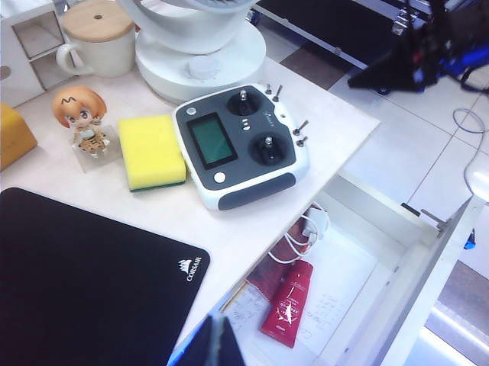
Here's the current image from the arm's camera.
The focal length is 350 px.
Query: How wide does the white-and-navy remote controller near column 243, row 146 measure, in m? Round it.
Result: 0.15 meters.
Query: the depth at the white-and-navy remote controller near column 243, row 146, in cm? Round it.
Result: 43 centimeters.
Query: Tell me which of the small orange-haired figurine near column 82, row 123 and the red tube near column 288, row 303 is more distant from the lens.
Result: The red tube.
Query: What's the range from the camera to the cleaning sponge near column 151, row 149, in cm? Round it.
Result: 44 centimeters.
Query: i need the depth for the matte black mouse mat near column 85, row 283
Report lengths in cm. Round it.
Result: 37 centimeters.
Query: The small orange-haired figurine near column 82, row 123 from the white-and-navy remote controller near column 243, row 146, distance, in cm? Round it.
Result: 19 centimeters.
